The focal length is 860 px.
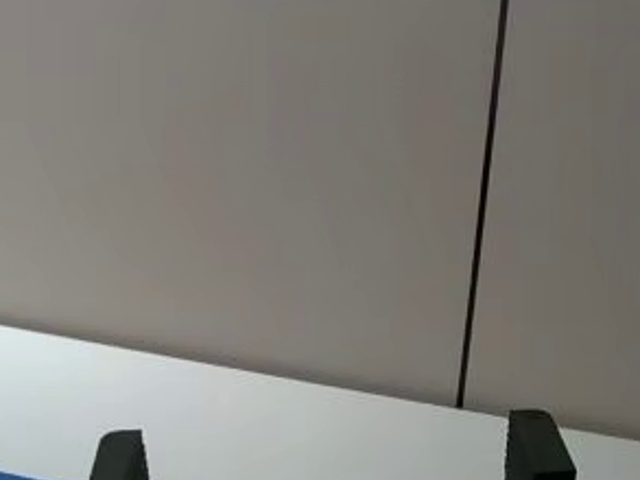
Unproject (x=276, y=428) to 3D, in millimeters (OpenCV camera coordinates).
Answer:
(-28, 120, 549)

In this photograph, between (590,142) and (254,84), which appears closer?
(590,142)

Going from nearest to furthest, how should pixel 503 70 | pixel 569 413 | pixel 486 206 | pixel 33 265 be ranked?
pixel 503 70 → pixel 486 206 → pixel 569 413 → pixel 33 265

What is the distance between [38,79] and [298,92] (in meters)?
0.187

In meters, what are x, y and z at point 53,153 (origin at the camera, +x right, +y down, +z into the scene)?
(-0.188, -0.061, 0.602)

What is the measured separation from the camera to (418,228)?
54.6cm

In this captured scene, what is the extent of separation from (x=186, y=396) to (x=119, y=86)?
0.696ft

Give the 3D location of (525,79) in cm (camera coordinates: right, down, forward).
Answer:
(11.7, -9.1, 49.1)

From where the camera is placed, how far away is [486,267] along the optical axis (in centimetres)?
54.2

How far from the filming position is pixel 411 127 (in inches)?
20.51

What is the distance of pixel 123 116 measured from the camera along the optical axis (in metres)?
0.575

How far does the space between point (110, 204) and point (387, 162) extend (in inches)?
8.02

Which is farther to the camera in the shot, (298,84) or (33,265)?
(33,265)

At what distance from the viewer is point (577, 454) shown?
0.530 metres

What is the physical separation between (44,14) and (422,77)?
0.833ft

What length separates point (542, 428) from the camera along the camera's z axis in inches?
6.68

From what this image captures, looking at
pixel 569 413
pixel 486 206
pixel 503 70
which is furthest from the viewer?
pixel 569 413

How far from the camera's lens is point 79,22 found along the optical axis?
55.6 centimetres

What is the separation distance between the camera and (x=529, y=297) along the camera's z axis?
0.541 m

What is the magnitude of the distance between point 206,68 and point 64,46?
10.2 centimetres

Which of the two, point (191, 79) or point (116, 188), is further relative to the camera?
point (116, 188)

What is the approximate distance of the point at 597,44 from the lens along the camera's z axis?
1.550 feet

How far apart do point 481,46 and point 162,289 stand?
0.927ft
